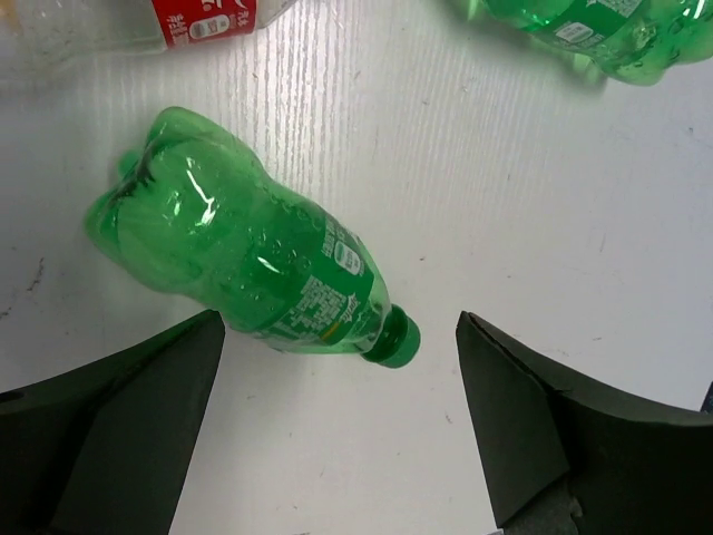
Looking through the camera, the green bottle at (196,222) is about 14.3 cm away.
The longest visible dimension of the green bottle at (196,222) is 15.8 cm.
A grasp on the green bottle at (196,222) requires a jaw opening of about 5.5 cm.
